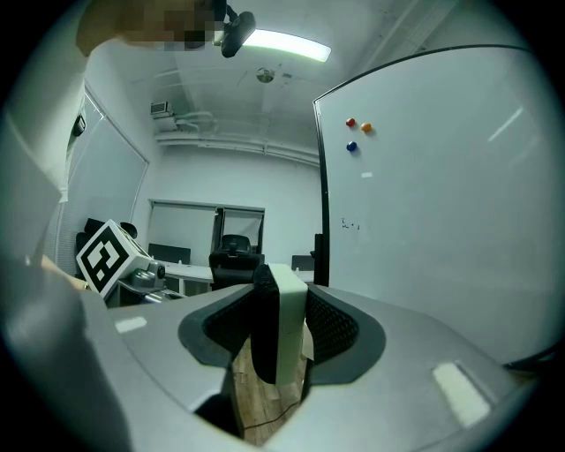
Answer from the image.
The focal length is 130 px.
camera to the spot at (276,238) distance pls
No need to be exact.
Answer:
About 224 cm
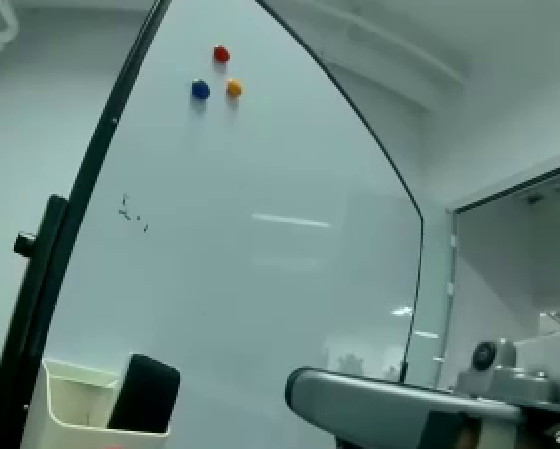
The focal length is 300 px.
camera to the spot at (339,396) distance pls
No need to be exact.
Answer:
About 11 cm
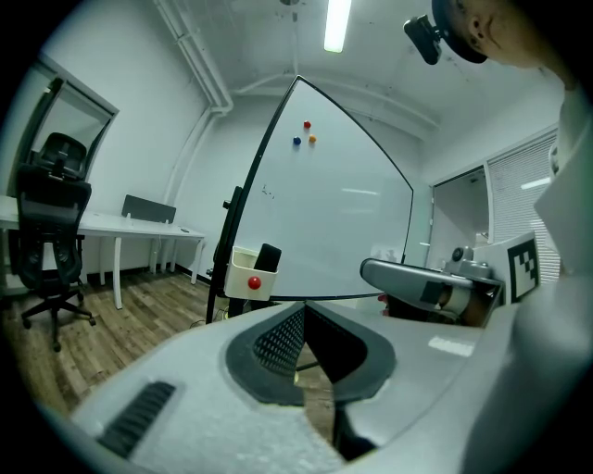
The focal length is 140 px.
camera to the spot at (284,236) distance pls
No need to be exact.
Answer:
About 46 cm
